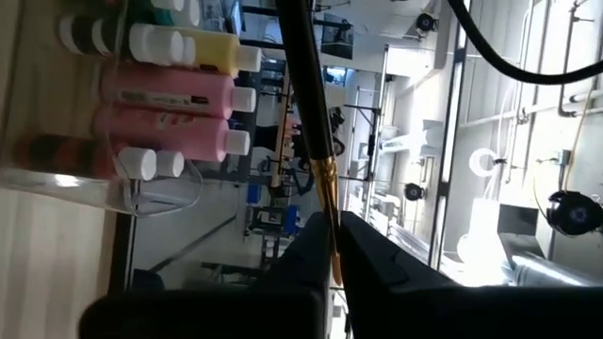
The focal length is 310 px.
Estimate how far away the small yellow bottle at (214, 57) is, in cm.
34.2
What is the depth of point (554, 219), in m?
1.370
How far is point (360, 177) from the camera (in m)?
3.161
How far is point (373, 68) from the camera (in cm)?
314.7
